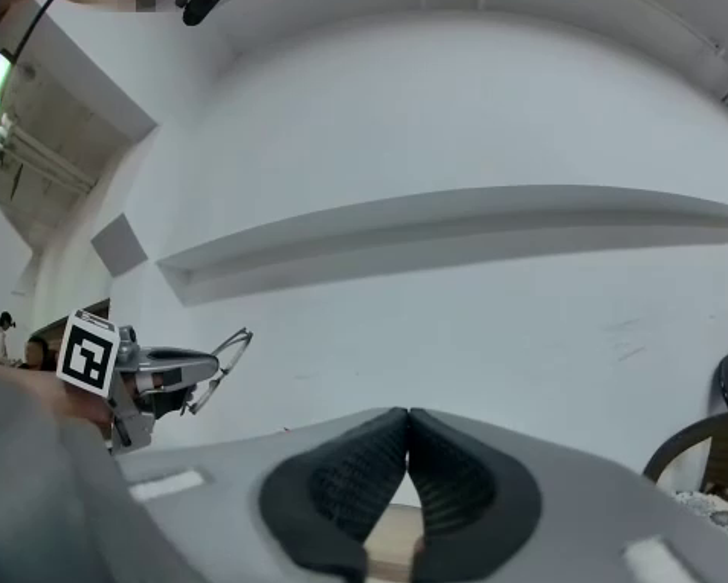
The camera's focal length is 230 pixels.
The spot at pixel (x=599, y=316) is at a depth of 497 mm.
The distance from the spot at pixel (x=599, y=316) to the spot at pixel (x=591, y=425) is 357 mm.
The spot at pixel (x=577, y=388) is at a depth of 480 mm.
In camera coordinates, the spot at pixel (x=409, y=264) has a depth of 692 mm.
